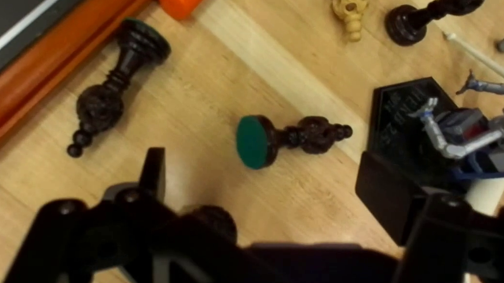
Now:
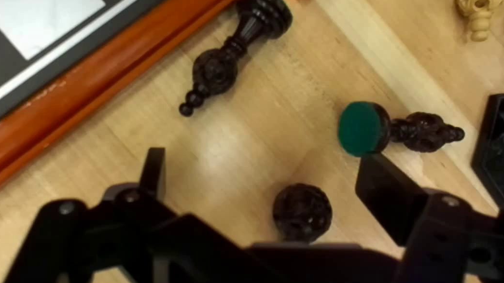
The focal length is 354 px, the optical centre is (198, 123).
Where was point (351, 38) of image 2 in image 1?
[238, 53]
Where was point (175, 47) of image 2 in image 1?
[56, 88]
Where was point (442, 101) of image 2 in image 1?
[332, 101]
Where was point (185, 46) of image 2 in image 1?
[69, 84]
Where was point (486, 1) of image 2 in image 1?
[354, 4]
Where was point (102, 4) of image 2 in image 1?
out of view
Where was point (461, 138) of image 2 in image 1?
[350, 134]
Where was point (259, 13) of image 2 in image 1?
[135, 46]
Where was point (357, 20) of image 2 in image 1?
[243, 36]
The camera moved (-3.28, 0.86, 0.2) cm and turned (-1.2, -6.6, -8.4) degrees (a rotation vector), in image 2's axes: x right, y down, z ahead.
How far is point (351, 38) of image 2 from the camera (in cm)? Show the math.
Match in image 1: (238, 53)
Lens distortion: small
Without the rotation = (238, 53) rotated by (1.2, 6.6, 8.4) degrees = (291, 53)
Parallax in x = 291 − 351 = -60 px
Pixels from centre = 291 − 198 = 93 px
Depth = (focal length × move right − pixels from centre × move ahead) / parallax = (354 × (-3.28) − 93 × 0.2) / (-60) = (-1161.12 − 18.6) / (-60) = -1179.72 / (-60) = 19.7 cm
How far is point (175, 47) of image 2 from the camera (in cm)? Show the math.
Match in image 1: (56, 88)
Lens distortion: small
Without the rotation = (56, 88) rotated by (1.2, 6.6, 8.4) degrees = (108, 65)
Parallax in x = 108 − 175 = -67 px
Pixels from centre = 108 − 198 = -90 px
Depth = (focal length × move right − pixels from centre × move ahead) / parallax = (354 × (-3.28) − (-90) × 0.2) / (-67) = (-1161.12 − (-18)) / (-67) = -1143.12 / (-67) = 17.1 cm
